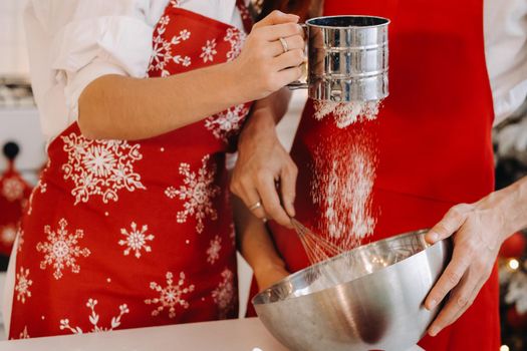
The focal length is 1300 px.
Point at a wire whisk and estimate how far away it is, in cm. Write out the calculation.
Pixel: (315, 244)
Edge pixels: (291, 223), (331, 257)
Span in pixels = √((331 - 291)² + (257 - 223)²) = 52 px
Actual span ≈ 7.2 cm
Distance from the camera = focal length · actual span / span in pixels = 1300 · 7.2 / 52 = 180.0 cm
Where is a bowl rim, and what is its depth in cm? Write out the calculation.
Pixel: (335, 257)
Edge pixels: (251, 299), (448, 239)
Span in pixels = √((448 - 251)² + (299 - 239)²) = 206 px
Actual span ≈ 25.2 cm
Distance from the camera = focal length · actual span / span in pixels = 1300 · 25.2 / 206 = 159.0 cm
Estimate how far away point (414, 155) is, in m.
1.697
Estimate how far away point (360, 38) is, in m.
1.415
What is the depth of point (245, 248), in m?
1.872
